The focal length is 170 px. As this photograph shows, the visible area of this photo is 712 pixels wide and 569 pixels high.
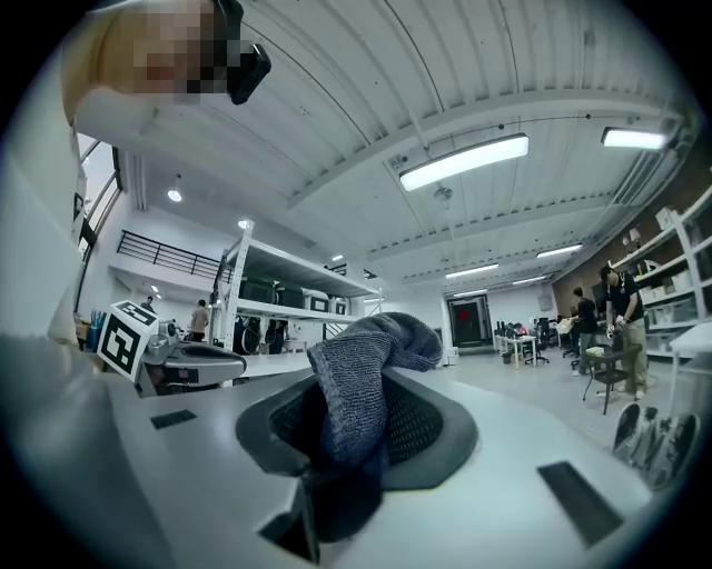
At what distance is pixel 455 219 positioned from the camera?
2394mm

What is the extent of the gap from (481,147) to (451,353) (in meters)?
5.796

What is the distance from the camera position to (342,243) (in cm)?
289.2

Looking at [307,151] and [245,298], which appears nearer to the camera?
[245,298]

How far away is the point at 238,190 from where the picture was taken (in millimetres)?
1685

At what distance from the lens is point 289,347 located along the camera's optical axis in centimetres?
452.5

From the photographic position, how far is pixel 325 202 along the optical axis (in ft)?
6.937

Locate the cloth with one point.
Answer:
(358, 389)

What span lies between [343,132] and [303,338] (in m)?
4.998

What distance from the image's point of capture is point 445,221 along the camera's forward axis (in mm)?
2473

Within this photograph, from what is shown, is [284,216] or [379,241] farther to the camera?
[379,241]

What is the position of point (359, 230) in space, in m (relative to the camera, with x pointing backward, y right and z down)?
(-2.766, 0.041, -0.916)

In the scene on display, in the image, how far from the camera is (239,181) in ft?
5.199

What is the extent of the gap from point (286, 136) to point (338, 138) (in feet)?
1.619

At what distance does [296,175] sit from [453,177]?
183.0 centimetres

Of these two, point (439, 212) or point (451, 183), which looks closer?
point (451, 183)

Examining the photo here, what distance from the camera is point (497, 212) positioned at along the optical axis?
2102 millimetres

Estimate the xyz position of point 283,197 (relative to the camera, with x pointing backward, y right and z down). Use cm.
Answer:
(-196.6, -97.9, -115.4)
